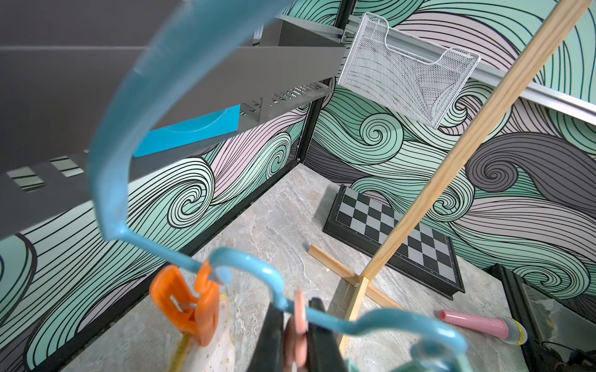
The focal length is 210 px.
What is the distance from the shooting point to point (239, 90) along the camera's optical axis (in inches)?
5.87

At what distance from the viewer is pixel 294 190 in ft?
2.181

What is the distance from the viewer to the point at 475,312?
516 millimetres

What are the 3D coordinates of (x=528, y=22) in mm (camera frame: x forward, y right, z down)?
(436, 491, -329)

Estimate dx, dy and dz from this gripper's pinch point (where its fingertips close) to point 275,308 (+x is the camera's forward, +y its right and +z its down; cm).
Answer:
(-1.1, -0.8, -0.5)

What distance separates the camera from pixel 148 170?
119 mm

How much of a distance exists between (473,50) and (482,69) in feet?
0.160

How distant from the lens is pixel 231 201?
0.558 m

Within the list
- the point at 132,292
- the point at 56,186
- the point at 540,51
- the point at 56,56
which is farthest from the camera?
the point at 132,292

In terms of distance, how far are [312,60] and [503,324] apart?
65.2cm

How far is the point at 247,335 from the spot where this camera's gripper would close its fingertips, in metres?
0.335

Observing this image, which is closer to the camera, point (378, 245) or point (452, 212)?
point (378, 245)

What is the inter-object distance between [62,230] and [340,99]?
27.26 inches

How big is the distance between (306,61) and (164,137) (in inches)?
6.19

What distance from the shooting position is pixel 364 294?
1.413ft

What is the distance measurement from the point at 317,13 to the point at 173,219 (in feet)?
1.726

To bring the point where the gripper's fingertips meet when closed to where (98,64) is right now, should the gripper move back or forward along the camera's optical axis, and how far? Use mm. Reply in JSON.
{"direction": "back", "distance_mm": 18}

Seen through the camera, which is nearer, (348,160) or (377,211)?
(377,211)

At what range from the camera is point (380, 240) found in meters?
0.550

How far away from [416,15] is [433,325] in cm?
67.9

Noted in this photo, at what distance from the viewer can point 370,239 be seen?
54.4cm

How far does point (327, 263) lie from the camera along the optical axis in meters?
0.494

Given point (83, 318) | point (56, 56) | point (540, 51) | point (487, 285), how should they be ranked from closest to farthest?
point (56, 56) < point (540, 51) < point (83, 318) < point (487, 285)

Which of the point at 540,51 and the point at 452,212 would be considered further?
the point at 452,212

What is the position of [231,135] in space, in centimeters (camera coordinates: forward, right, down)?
(16.7, -5.0, -4.0)

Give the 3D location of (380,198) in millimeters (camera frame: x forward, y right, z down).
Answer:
(771, 318, 32)

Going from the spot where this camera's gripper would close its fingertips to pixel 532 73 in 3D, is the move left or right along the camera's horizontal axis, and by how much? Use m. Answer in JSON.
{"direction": "right", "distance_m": 0.281}
